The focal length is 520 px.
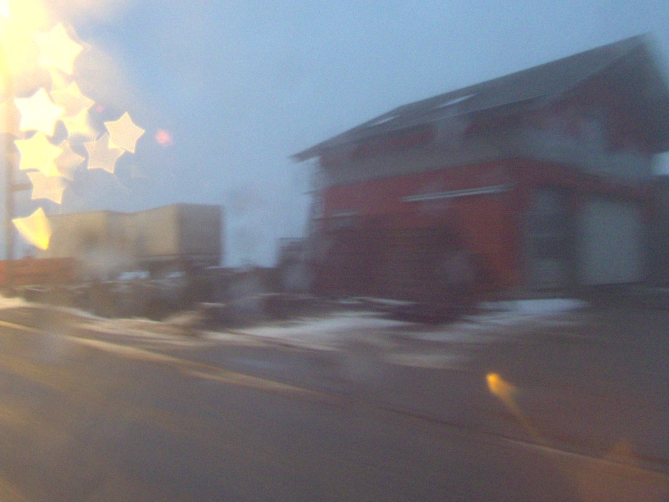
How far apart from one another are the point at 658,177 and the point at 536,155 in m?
8.40

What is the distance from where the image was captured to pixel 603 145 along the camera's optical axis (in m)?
17.7

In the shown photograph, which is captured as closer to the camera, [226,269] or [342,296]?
[342,296]

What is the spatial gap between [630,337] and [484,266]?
3.51 m

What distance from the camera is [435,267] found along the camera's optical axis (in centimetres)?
1103

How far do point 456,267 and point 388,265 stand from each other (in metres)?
1.69

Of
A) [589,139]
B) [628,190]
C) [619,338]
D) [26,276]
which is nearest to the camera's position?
[619,338]

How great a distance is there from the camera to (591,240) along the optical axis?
1719cm

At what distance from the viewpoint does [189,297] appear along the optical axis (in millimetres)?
16043

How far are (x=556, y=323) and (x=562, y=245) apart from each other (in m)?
7.94

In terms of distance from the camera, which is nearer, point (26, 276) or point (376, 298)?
point (376, 298)

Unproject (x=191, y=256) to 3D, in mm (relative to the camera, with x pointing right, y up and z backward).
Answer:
(-4823, -191, -17120)

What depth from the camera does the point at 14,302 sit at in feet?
38.7

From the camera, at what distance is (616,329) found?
28.5 feet

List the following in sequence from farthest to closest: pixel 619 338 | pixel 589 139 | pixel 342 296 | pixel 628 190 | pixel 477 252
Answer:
pixel 628 190
pixel 589 139
pixel 342 296
pixel 477 252
pixel 619 338

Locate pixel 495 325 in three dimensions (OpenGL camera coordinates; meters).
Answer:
(2.65, -1.20, -9.04)

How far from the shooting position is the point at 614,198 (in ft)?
59.8

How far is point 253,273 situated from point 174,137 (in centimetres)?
1630

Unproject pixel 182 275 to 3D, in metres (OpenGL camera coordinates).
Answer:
(-5.11, -0.80, -17.04)

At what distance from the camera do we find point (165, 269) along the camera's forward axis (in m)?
17.6

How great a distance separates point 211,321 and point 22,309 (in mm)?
6169

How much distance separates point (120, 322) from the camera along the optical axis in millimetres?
14268

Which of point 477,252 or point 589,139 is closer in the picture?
point 477,252
